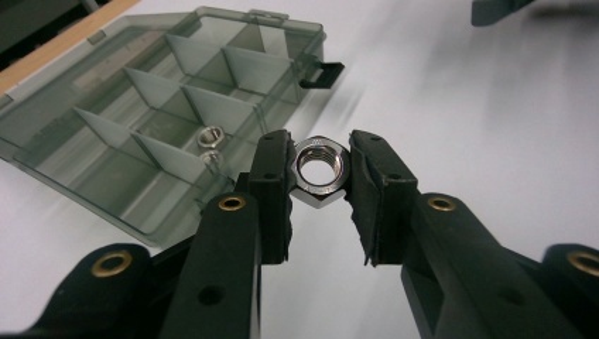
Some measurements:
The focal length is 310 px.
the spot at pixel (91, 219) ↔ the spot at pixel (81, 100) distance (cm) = 8.6
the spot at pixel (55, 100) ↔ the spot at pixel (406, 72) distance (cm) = 32.9
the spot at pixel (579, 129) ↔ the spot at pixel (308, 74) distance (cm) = 18.5
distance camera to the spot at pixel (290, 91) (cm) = 21.9
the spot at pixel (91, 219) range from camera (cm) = 20.9
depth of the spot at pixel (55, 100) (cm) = 29.5
